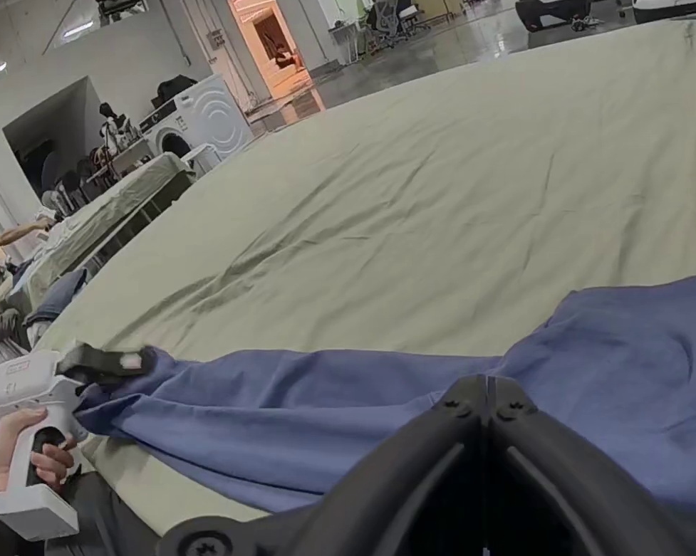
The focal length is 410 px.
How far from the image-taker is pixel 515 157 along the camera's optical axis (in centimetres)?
45.0

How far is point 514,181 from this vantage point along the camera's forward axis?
0.410 m

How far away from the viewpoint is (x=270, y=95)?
7.947m

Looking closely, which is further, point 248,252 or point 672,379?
point 248,252

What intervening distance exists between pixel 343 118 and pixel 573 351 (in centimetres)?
98.9

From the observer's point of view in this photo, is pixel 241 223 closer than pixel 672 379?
No

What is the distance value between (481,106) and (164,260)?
0.709 meters

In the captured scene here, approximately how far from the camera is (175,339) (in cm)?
52.8

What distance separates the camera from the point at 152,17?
6.630 metres

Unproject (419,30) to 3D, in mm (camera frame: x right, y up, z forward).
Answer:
(1121, 4675, 6655)

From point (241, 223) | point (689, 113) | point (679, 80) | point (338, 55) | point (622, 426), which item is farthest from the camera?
point (338, 55)

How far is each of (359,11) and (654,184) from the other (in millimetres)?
8546

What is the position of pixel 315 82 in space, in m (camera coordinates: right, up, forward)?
(-0.787, 3.587, 7.107)

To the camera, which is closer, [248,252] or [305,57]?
[248,252]

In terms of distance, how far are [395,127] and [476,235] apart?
18.57 inches

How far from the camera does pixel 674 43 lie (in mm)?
498

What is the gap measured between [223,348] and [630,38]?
0.967 metres

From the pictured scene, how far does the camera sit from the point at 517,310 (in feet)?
0.919

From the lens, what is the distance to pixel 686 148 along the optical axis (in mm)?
290

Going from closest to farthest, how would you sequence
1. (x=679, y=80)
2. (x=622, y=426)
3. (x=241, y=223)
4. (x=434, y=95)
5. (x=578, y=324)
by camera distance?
(x=622, y=426) < (x=578, y=324) < (x=679, y=80) < (x=241, y=223) < (x=434, y=95)

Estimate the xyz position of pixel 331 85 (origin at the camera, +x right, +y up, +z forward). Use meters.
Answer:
(-0.392, 2.973, 5.985)

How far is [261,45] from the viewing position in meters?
7.620

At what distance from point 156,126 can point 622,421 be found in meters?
3.412
